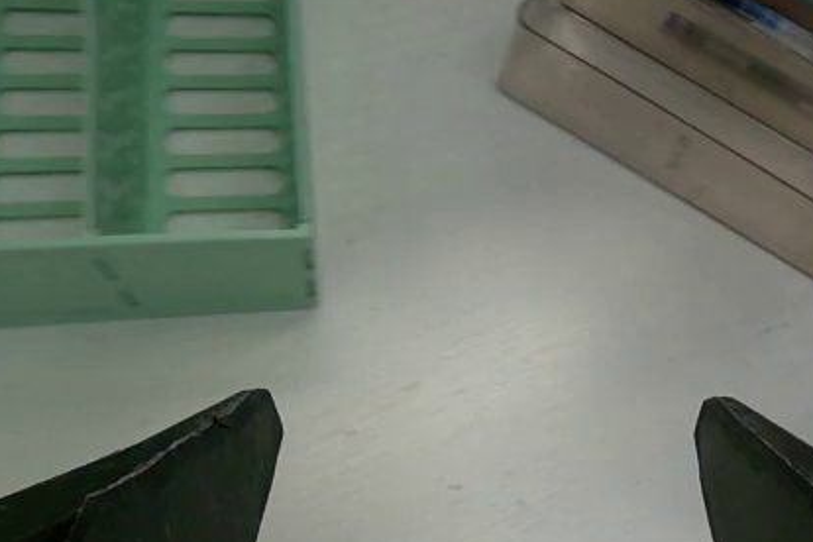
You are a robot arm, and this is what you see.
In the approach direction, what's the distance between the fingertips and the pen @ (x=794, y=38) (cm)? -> 38.3 centimeters
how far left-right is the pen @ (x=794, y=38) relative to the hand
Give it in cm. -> right: 18.7 centimeters
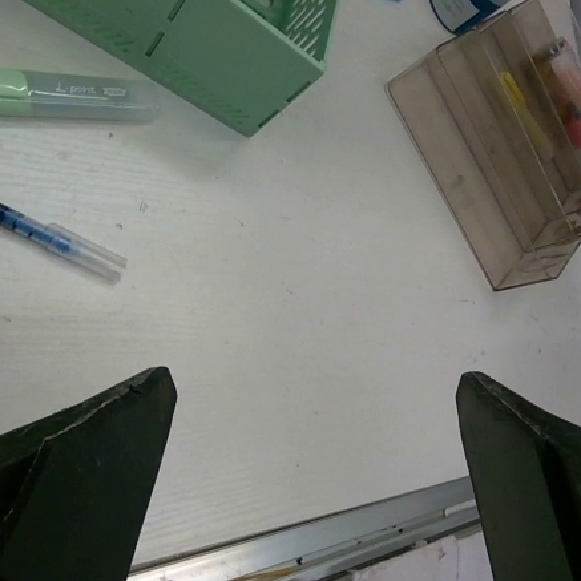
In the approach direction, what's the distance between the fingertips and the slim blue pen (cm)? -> 12.4 centimeters
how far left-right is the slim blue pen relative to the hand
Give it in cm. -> left: 14.1 centimeters
